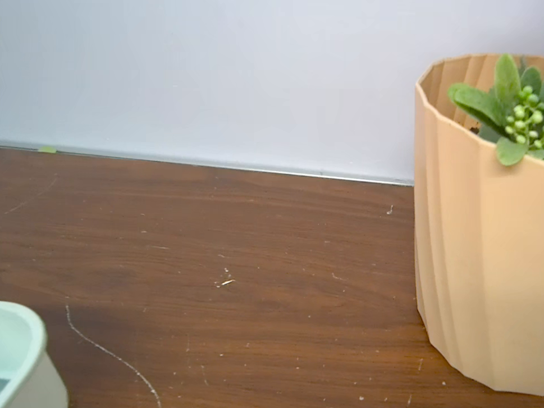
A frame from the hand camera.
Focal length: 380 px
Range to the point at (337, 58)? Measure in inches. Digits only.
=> 17.7
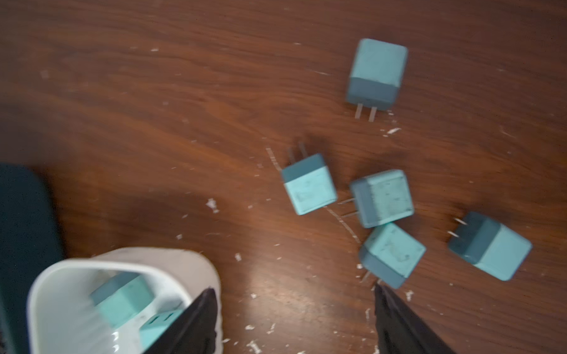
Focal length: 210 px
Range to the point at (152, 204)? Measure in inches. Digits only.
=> 9.5
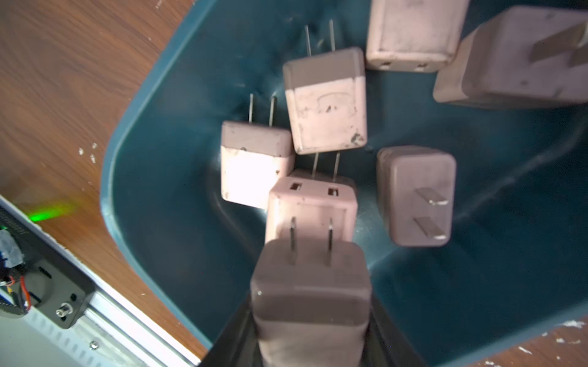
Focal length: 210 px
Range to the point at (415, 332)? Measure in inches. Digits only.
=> 4.2
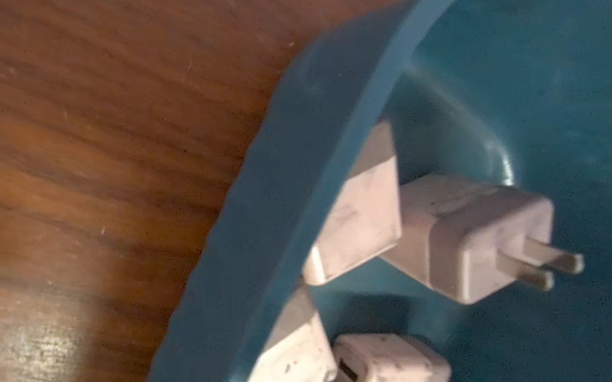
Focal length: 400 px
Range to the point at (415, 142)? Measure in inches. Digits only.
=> 7.3
